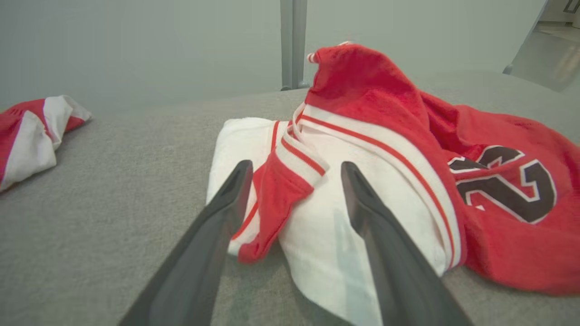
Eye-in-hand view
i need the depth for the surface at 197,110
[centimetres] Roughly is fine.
29 cm
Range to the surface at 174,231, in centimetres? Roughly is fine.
15 cm
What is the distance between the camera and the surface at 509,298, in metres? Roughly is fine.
0.12 m
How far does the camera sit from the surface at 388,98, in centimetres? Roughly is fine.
15 cm
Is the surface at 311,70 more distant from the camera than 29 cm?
Yep
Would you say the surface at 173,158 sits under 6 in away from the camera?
Nope
